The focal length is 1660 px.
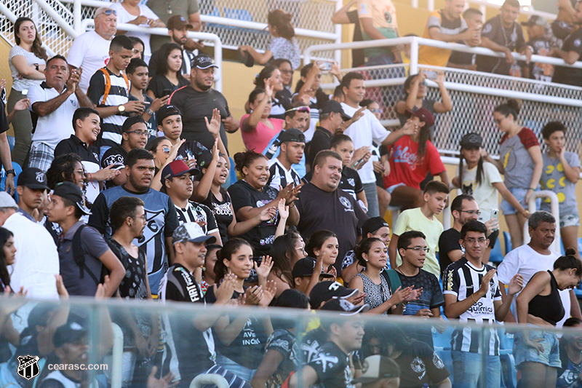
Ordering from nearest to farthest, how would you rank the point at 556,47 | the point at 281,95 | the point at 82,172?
1. the point at 82,172
2. the point at 281,95
3. the point at 556,47

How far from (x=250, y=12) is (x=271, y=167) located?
26.6 feet

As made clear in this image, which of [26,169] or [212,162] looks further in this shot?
[212,162]

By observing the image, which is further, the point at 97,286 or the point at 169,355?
the point at 97,286

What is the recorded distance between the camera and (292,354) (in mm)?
8195

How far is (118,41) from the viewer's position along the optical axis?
15211 millimetres

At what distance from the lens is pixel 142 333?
7766mm

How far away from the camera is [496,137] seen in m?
22.6

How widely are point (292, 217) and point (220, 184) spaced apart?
94 centimetres

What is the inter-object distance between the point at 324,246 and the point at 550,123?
27.9ft

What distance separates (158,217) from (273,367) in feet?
11.5

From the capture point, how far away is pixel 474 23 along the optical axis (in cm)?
2269

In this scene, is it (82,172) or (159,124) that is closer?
(82,172)

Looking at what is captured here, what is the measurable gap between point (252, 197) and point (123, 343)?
6.89 metres

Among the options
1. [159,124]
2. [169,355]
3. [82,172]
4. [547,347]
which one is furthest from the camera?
[159,124]

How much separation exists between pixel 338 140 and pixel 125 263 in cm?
693

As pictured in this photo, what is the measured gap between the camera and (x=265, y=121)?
1787 centimetres

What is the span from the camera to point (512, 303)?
50.9 ft

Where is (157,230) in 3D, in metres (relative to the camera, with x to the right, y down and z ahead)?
(-0.93, 0.25, 11.62)

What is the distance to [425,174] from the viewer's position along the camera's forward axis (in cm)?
1934

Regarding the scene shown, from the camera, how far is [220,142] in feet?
51.6

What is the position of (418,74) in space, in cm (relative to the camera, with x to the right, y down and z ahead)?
(158, -148, 2056)

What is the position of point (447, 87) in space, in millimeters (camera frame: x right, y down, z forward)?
(2053, -1397, 21875)
